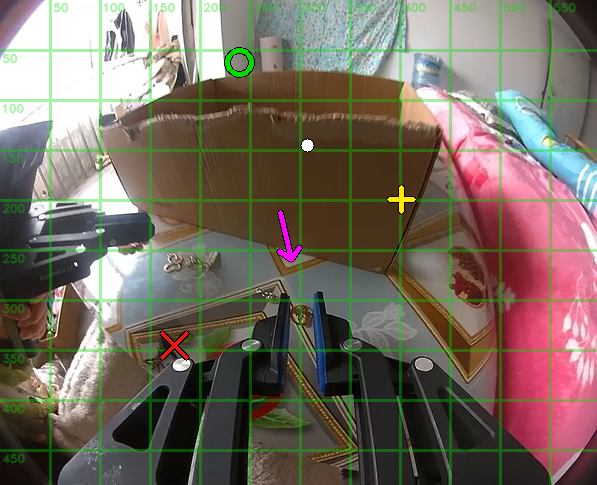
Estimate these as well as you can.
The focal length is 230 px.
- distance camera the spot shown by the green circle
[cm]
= 147
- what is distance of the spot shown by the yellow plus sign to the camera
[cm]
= 12
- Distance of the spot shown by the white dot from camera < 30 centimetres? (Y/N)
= Y
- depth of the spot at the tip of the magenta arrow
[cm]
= 18
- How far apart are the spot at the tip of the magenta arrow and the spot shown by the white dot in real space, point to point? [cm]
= 10
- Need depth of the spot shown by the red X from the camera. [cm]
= 13
